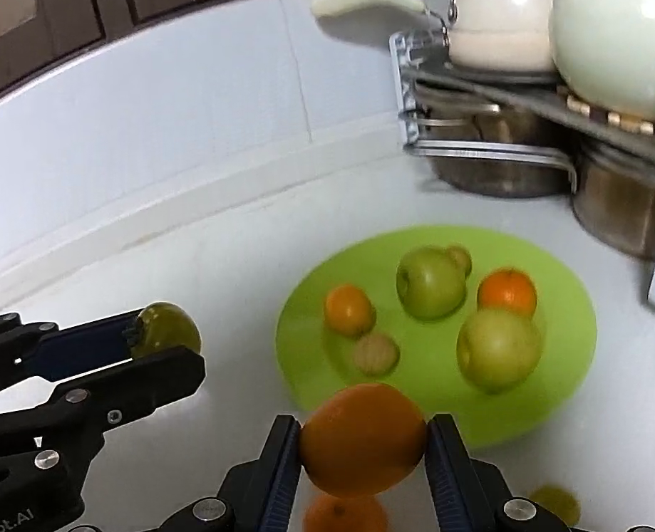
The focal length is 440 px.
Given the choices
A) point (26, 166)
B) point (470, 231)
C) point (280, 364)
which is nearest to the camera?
point (280, 364)

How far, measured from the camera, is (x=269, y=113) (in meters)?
0.526

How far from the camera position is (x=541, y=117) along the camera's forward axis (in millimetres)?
375

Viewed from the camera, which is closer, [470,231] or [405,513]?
[405,513]

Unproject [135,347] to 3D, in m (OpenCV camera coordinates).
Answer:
(-0.072, 0.029, 0.150)

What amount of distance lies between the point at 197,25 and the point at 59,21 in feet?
0.664

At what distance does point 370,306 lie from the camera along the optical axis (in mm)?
301

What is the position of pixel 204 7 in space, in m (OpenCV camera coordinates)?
(-0.157, -0.325, 0.467)

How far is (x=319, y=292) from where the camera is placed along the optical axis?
341 mm

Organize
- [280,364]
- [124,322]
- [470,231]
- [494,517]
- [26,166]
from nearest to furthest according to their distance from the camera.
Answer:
[494,517], [124,322], [280,364], [470,231], [26,166]

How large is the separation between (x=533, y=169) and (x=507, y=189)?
3.6 centimetres

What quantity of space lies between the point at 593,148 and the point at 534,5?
5.85 inches

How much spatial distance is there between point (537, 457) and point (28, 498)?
0.233 meters

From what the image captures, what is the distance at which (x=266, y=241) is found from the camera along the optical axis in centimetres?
46.1

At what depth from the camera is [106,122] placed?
46.3 cm

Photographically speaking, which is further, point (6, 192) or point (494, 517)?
point (6, 192)

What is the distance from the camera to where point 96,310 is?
0.425 metres

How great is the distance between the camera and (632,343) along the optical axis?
0.249 m

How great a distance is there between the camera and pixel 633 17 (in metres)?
0.195

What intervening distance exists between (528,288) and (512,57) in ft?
0.769

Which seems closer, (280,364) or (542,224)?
(280,364)

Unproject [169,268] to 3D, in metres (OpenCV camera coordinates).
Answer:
(-0.172, 0.001, 0.459)

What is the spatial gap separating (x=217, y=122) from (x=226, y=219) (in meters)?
0.121
